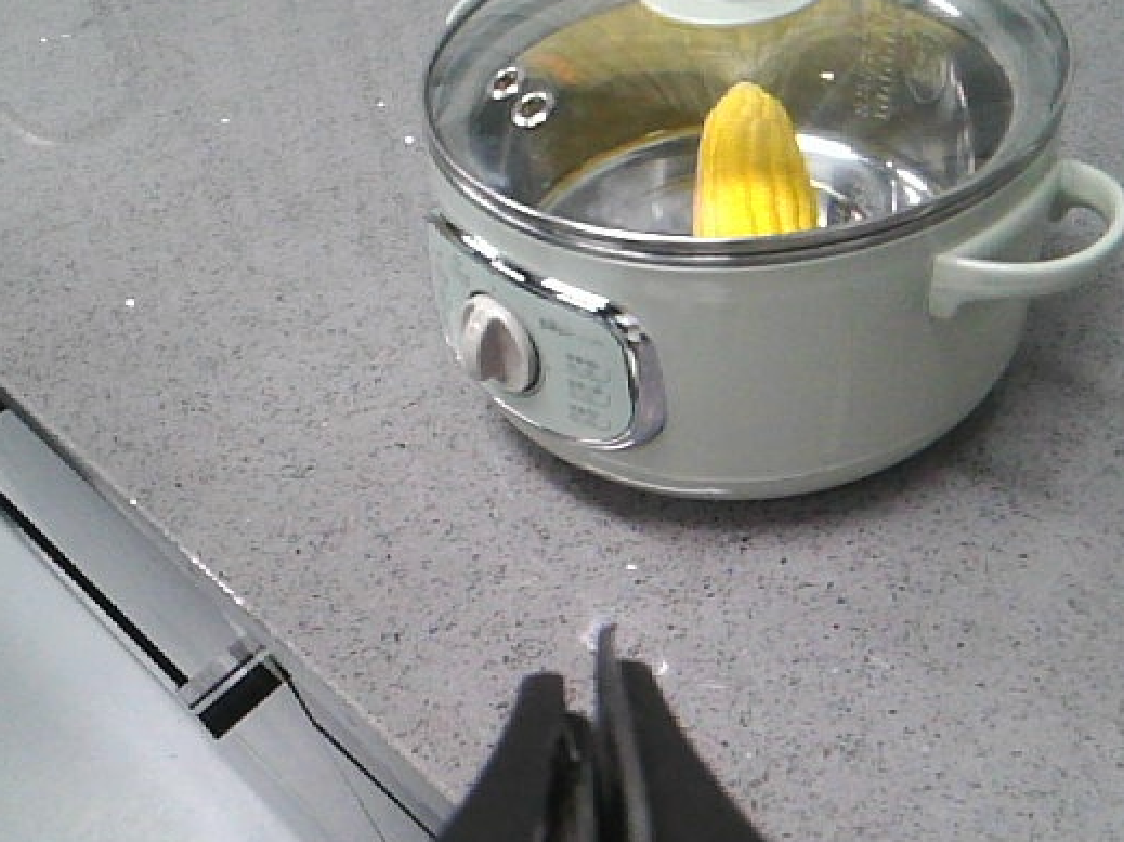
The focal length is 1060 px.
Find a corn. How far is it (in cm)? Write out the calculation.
Location: (752, 169)
Endpoints: (698, 160), (804, 160)
Size in pixels = 804 - 698 = 106 px
Actual size ~ 4.5 cm
Depth = focal length * actual size / size in pixels = 1060 * 4.5 / 106 = 45.0 cm
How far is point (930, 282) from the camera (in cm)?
34.5
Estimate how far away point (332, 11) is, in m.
0.784
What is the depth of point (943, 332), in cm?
36.5
